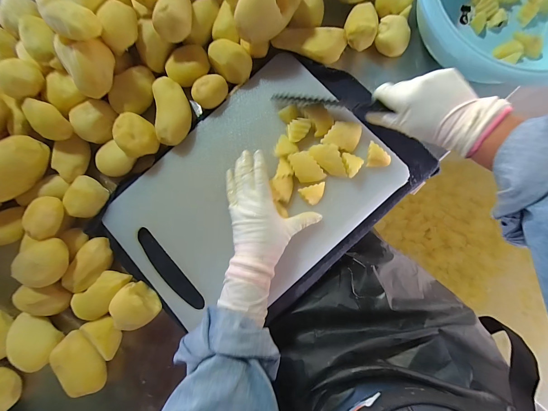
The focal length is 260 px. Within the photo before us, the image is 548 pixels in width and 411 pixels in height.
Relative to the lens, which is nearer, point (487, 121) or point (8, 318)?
point (487, 121)

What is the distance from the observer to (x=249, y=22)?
34.9 centimetres

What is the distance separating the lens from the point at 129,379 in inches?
15.92

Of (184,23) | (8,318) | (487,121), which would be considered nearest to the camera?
(487,121)

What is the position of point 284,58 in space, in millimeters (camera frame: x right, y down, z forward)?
(17, -230, 406)

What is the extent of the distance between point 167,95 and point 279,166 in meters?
0.198

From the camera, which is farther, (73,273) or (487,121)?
(73,273)

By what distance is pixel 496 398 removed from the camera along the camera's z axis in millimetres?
311

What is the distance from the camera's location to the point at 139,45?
0.381m

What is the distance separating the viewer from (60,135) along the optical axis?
38.0 centimetres

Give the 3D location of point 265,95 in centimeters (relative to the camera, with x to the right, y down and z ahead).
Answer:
(-1.2, -17.0, 40.0)

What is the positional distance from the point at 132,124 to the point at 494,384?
1.965 ft

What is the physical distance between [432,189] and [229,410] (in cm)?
89.4

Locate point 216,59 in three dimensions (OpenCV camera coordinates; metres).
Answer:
(-0.083, -0.213, 0.380)

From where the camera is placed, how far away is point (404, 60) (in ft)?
1.332

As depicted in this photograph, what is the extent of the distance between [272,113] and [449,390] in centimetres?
42.4

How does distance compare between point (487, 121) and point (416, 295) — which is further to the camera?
point (416, 295)

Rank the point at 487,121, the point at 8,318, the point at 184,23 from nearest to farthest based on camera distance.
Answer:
the point at 487,121 → the point at 184,23 → the point at 8,318

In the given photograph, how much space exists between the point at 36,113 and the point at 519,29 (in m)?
0.691

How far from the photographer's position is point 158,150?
15.98 inches

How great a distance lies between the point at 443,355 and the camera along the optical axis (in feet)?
1.148

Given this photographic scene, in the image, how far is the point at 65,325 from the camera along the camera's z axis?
0.404m

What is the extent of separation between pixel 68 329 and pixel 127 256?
0.488ft
